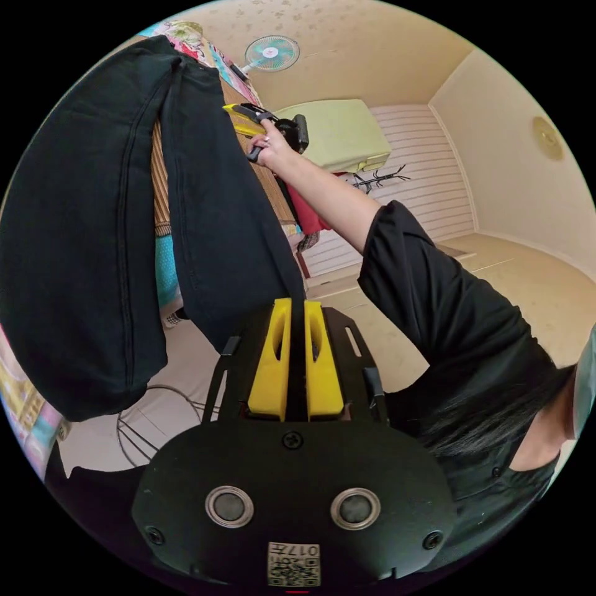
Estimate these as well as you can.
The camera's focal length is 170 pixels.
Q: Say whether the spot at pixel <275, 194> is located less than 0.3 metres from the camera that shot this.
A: no
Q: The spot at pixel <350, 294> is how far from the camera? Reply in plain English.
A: Its depth is about 1.77 metres.
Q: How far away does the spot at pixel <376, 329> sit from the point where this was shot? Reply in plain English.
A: Roughly 1.08 metres from the viewpoint.
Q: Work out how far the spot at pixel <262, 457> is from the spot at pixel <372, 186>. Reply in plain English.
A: I get 2.80 metres.
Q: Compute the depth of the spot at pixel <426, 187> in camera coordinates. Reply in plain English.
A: Approximately 1.89 metres.
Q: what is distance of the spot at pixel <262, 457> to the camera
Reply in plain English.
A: It's about 0.04 metres away.
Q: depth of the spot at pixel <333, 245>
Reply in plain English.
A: Estimated at 2.71 metres.
